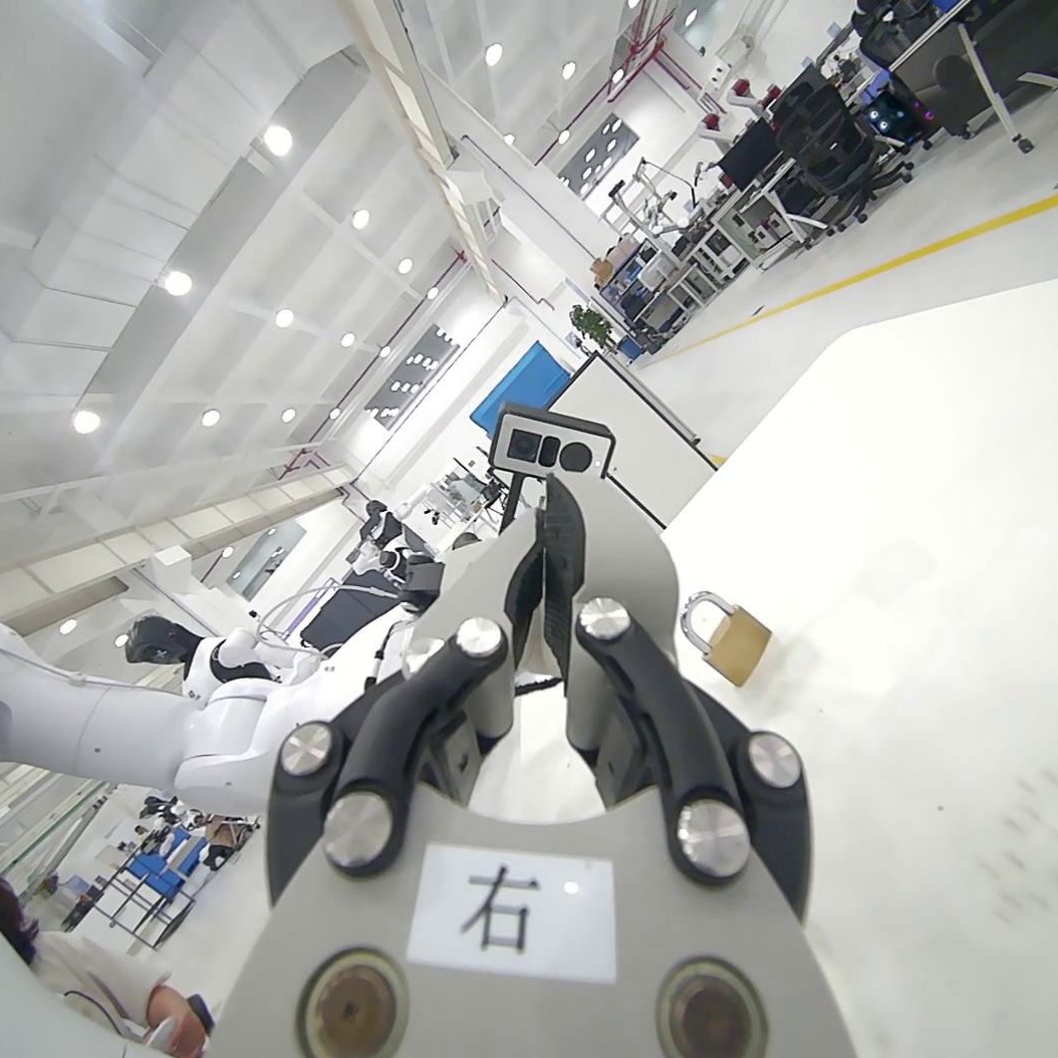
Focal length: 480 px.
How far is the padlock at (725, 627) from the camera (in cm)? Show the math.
Real span ≈ 4.2 cm
Edge pixels: (704, 659), (740, 607)
Span in the image = √((740 - 704)² + (659 - 607)²) = 63 px
Distance = focal length × real span / span in the image = 480 × 4.2 / 63 = 32.0 cm
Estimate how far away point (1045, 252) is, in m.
1.415
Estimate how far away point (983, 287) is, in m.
1.603
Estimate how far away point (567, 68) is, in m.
4.986
